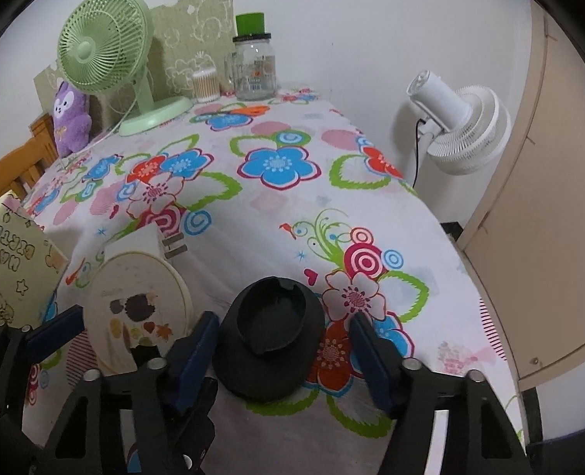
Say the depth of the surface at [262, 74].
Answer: The depth is 36.6 centimetres.
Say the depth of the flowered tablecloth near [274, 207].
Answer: The depth is 18.8 centimetres.
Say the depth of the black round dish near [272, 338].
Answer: The depth is 11.2 centimetres.
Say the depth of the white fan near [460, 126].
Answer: The depth is 42.5 centimetres.
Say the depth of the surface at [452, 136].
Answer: The depth is 44.9 centimetres.
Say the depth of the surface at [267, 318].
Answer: The depth is 12.0 centimetres.
